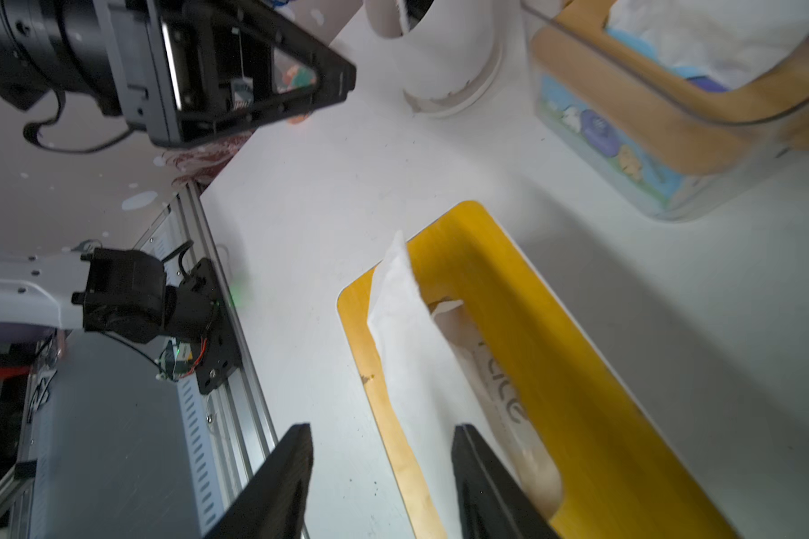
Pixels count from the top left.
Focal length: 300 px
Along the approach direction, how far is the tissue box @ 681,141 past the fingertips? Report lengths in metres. about 0.135 meters
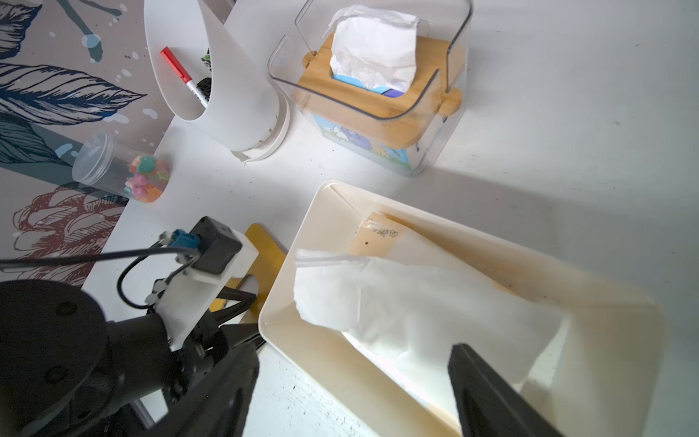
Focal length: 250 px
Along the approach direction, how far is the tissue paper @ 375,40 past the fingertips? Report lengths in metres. about 0.189 meters
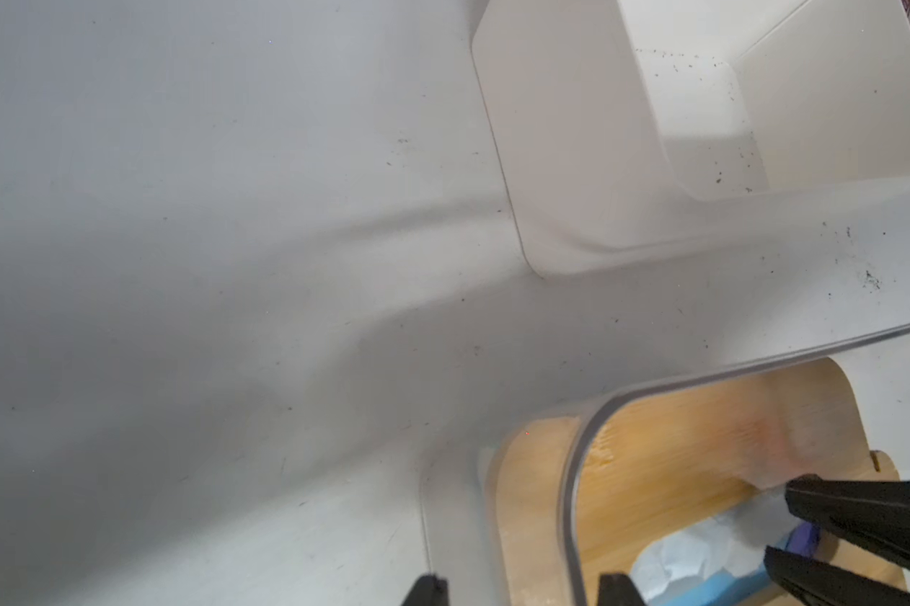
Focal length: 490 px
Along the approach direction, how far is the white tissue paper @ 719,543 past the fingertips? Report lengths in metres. about 0.049 meters
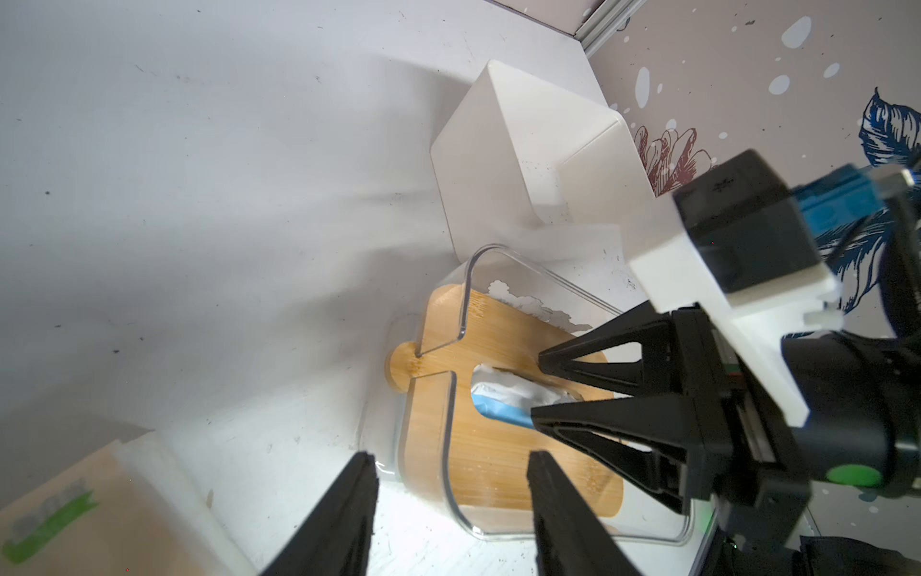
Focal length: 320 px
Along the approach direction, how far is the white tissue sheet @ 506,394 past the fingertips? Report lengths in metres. about 0.080 meters
